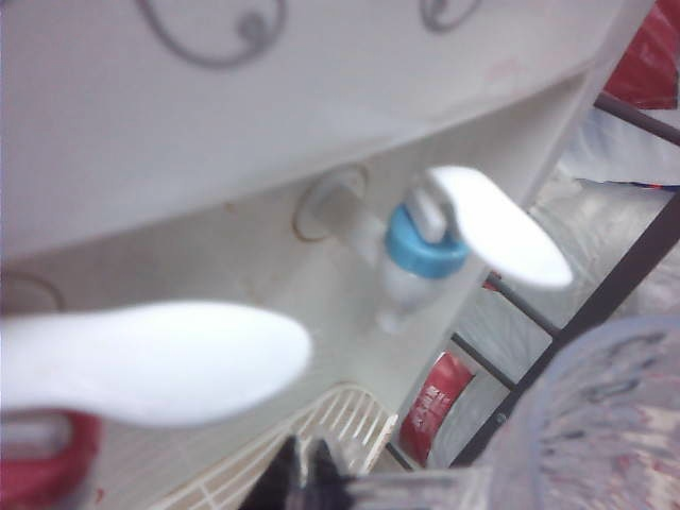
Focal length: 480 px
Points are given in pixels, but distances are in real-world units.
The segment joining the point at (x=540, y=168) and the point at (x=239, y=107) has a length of 139 mm.
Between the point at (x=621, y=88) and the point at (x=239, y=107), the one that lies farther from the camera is the point at (x=621, y=88).
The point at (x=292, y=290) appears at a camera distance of 193 mm.
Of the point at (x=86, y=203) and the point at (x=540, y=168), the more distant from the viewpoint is the point at (x=540, y=168).
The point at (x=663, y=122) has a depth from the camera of 340 mm.
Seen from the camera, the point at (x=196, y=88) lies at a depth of 60 mm.
